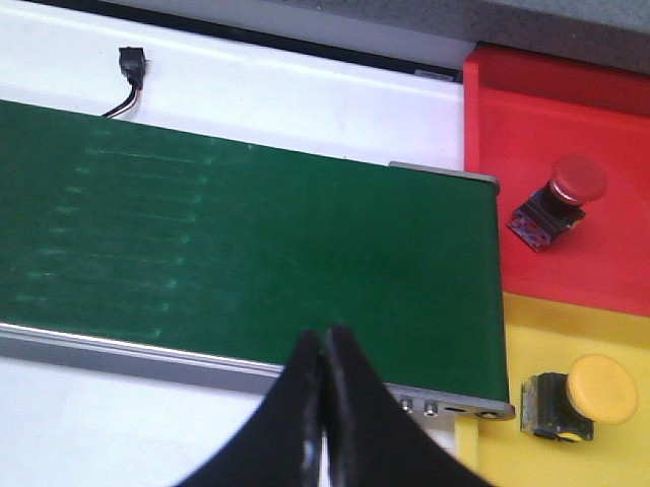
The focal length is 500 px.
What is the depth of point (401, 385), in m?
0.272
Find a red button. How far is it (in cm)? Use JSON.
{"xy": [569, 188], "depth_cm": 34.6}
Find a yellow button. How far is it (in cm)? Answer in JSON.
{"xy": [594, 391], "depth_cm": 27.4}
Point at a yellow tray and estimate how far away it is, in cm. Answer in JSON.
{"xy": [609, 335], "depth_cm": 36.5}
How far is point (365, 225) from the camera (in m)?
0.320
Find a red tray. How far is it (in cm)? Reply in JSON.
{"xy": [599, 112], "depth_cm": 49.3}
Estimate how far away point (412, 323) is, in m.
0.290
